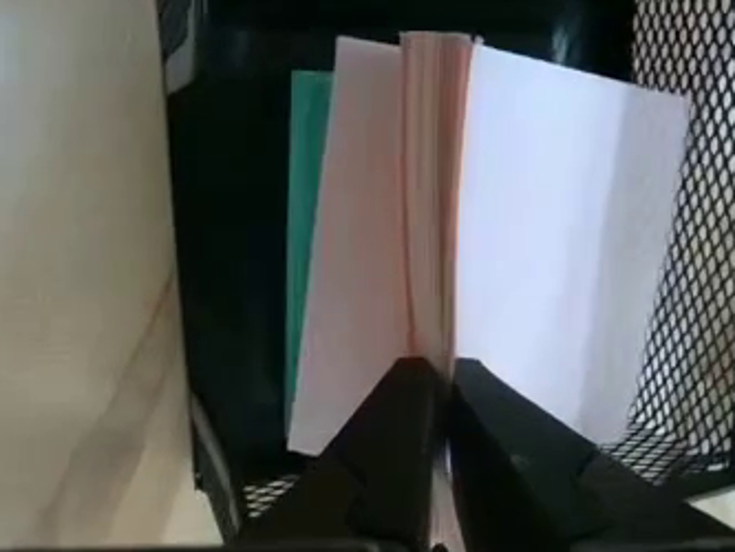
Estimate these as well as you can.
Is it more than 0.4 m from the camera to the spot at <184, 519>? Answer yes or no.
No.
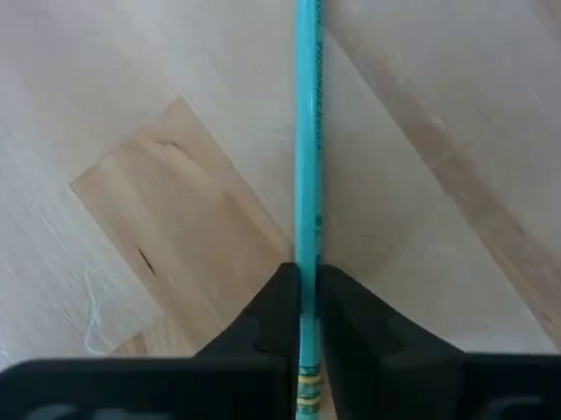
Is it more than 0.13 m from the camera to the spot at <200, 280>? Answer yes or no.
No.
